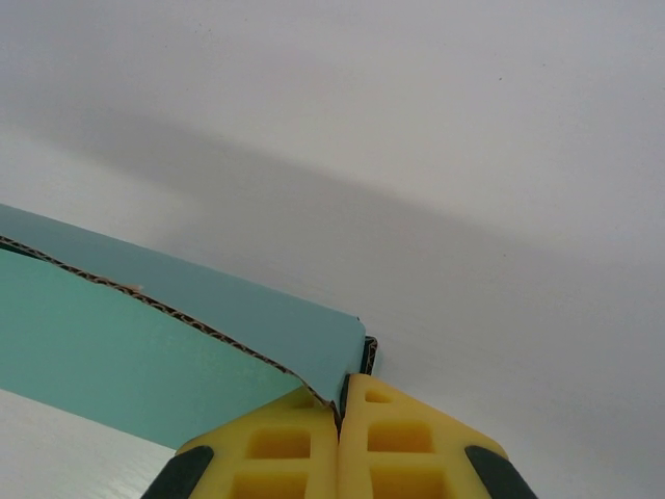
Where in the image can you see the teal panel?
(125,359)

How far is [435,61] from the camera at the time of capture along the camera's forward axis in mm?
257

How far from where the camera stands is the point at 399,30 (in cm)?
26.8

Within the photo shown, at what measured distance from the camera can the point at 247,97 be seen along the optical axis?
0.264 m

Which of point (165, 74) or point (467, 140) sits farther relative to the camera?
point (165, 74)

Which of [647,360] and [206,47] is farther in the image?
[206,47]

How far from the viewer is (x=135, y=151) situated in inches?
10.24

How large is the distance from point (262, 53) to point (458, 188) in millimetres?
162

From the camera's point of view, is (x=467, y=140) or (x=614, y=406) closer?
(x=614, y=406)

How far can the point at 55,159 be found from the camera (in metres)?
0.265

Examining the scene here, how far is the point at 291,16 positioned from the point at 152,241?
182mm

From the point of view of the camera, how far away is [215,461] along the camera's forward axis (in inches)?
2.36

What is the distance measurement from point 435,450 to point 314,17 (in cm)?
29.2

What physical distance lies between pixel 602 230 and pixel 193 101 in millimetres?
257

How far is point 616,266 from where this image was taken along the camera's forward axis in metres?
0.206

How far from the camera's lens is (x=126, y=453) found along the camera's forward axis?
197 millimetres

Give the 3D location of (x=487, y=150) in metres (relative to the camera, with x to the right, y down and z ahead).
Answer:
(0.089, -0.057, 0.234)

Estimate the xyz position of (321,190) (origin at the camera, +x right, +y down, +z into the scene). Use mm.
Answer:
(-8, -34, 237)
